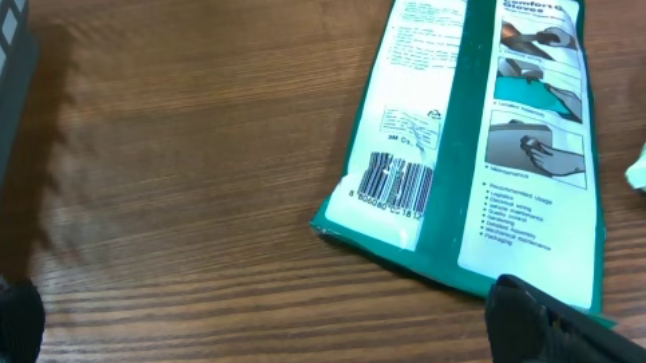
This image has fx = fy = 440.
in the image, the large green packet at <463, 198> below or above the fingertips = above
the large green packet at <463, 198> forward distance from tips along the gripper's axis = 0.122 m
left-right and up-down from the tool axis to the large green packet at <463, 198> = right: 0.103 m, then down: 0.052 m
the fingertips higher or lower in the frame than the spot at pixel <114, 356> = higher
